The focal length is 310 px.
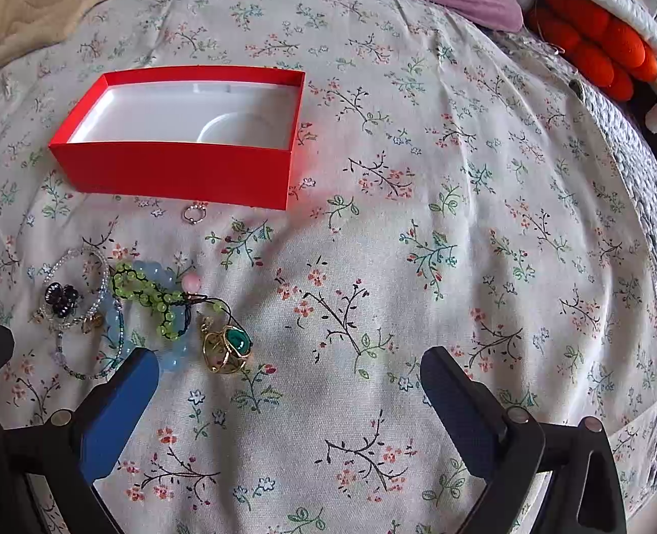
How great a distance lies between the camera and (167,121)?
190 millimetres

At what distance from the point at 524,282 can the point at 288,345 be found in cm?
18.3

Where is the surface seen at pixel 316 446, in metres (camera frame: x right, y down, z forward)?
(-0.004, 0.096, 0.147)

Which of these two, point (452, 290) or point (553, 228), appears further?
point (553, 228)

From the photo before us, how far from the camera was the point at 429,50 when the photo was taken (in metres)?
0.311

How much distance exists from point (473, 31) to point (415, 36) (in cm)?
14.6

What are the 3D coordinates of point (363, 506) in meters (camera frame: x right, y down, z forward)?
(0.024, 0.133, 0.136)

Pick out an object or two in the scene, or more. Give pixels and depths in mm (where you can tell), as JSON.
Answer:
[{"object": "light blue bead bracelet", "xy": [173, 357]}, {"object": "clear bead bracelet", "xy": [72, 255]}, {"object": "green bead bracelet", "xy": [150, 291]}, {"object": "black clip", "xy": [62, 297], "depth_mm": 148}, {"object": "small silver ring", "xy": [194, 213]}, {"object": "open red box", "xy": [181, 172], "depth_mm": 176}]

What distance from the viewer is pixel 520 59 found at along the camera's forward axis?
1.248ft

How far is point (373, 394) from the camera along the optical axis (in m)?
0.165

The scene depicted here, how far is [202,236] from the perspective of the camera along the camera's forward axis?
0.628 ft

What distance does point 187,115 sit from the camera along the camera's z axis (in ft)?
0.639

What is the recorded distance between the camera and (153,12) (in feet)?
0.880

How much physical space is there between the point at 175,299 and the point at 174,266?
25 mm

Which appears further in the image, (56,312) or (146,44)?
(146,44)

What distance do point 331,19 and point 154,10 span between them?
0.249m

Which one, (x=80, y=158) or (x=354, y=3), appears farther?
(x=354, y=3)

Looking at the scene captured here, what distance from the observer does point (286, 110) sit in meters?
0.203
